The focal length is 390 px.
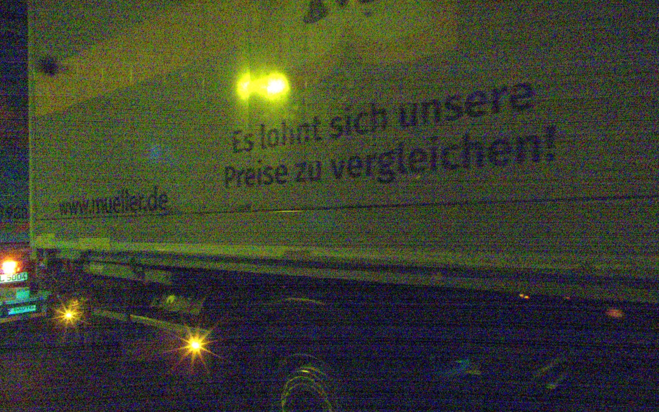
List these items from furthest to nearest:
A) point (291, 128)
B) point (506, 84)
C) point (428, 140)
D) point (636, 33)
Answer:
point (291, 128) → point (428, 140) → point (506, 84) → point (636, 33)

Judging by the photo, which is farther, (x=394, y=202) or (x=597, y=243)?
(x=394, y=202)

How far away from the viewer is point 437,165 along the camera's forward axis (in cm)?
161

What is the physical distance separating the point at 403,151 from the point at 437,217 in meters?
0.38

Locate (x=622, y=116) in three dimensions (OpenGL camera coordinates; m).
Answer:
(0.93, 0.27, -1.21)

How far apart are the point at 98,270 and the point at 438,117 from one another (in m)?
3.00

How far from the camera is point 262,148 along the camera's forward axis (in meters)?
2.11

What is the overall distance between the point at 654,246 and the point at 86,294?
6.00 meters

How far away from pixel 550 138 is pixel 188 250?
204 cm

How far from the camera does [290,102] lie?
6.91 ft

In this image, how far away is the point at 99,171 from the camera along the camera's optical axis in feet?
10.5

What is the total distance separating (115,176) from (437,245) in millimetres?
2614

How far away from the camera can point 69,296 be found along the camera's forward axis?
17.2ft

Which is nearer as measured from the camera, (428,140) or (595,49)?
(595,49)

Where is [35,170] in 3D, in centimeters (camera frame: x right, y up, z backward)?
(-283, 32, -385)

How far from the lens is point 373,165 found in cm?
179

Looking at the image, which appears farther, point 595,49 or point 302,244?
point 302,244

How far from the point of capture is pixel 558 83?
1.29 metres

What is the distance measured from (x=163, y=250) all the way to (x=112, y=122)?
47.1 inches

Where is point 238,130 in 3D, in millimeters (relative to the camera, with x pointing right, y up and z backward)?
(-507, 405, -2222)

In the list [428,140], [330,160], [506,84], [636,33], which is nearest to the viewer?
[636,33]

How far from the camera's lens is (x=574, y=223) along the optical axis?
1267 mm

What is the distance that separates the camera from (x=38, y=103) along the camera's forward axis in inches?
153
